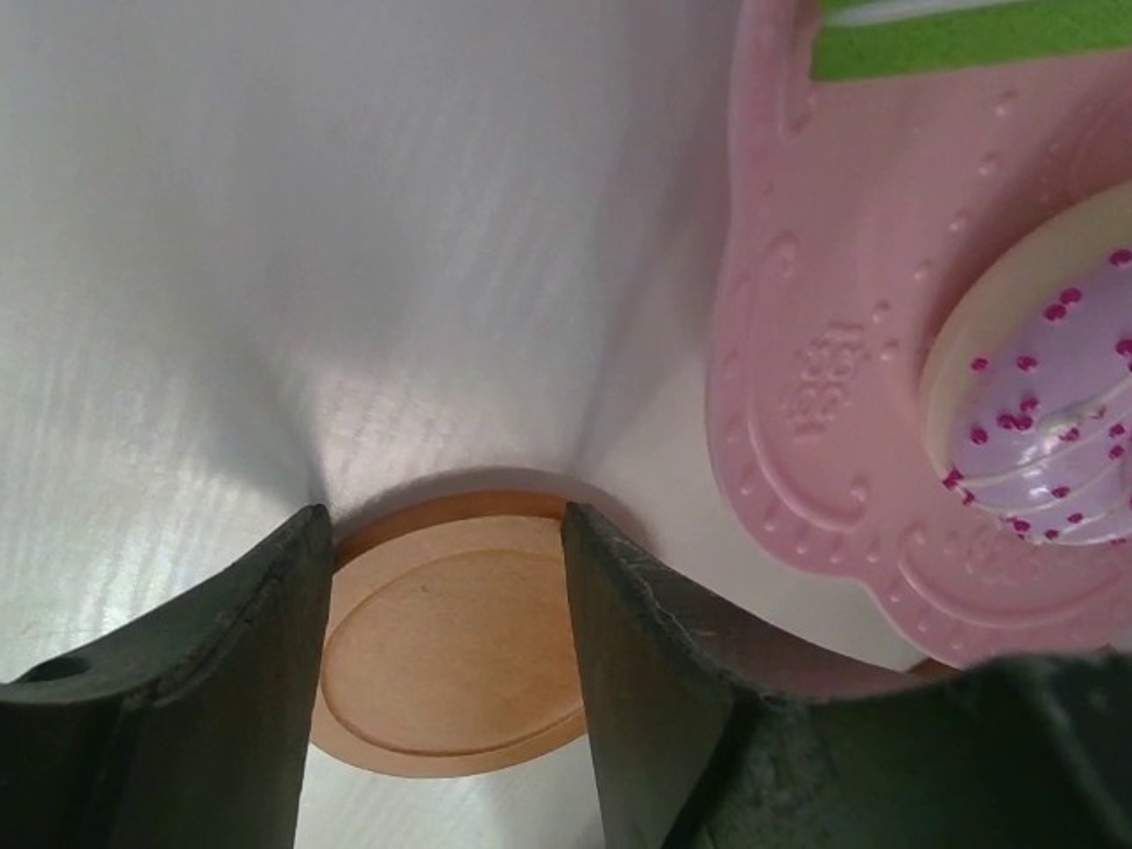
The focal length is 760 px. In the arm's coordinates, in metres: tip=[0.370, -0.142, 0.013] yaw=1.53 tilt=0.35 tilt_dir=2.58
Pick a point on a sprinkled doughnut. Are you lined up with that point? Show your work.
Sprinkled doughnut: at (1062, 379)
Spot straight below the gripper: (446, 518)
Offset right in the image ≈ 0.094 m
Offset up in the image ≈ 0.038 m
Image right, in the arm's axes = (cos(yaw), sin(yaw)) = (cos(1.53), sin(1.53)) = (0.041, 0.999)
Image up, in the arm's axes = (-sin(yaw), cos(yaw)) = (-0.999, 0.041)
Move = offset right × image right + offset up × image up = 0.094 × (0.041, 0.999) + 0.038 × (-0.999, 0.041) = (-0.034, 0.095) m
Goal = tip + move = (0.370, -0.142) + (-0.034, 0.095) = (0.336, -0.047) m
Distance to move = √((-0.034)² + 0.095²) = 0.101 m
Lined up (within 0.02 m)? 0.101 ≥ 0.02, so no
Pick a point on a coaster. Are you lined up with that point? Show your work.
Coaster: at (448, 694)
Spot straight below the gripper: (446, 518)
Offset right in the image ≈ 0.000 m
Offset up in the image ≈ -0.053 m
Image right, in the arm's axes = (cos(yaw), sin(yaw)) = (cos(1.53), sin(1.53)) = (0.041, 0.999)
Image up, in the arm's axes = (-sin(yaw), cos(yaw)) = (-0.999, 0.041)
Move = offset right × image right + offset up × image up = 0.000 × (0.041, 0.999) + (-0.053) × (-0.999, 0.041) = (0.053, -0.002) m
Goal = tip + move = (0.370, -0.142) + (0.053, -0.002) = (0.423, -0.144) m
Distance to move = √(0.053² + (-0.002)²) = 0.053 m
Lined up (within 0.02 m)? 0.053 ≥ 0.02, so no
